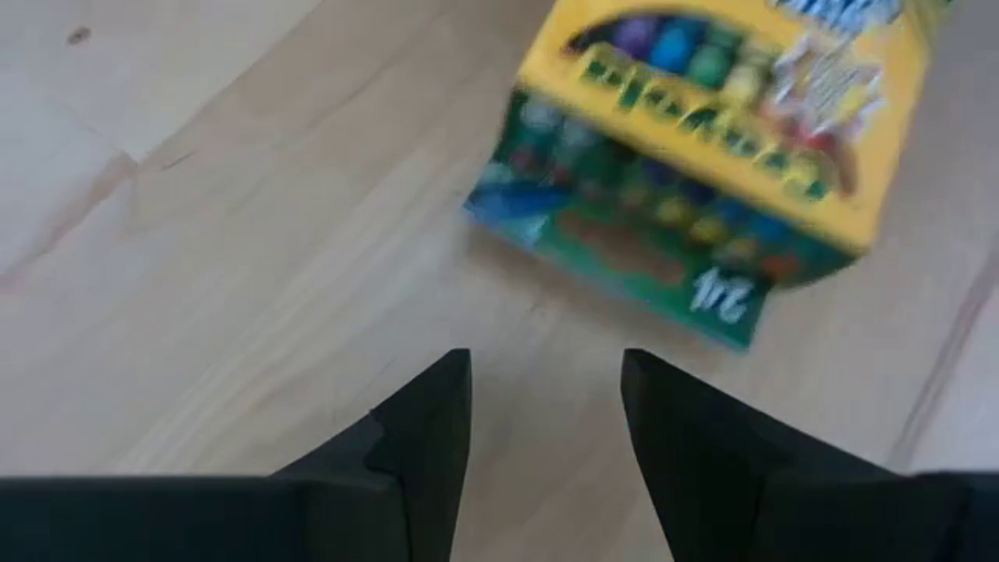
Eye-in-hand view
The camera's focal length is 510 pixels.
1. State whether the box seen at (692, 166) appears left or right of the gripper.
Looks like right.
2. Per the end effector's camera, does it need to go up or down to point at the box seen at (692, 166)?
The gripper should go up.
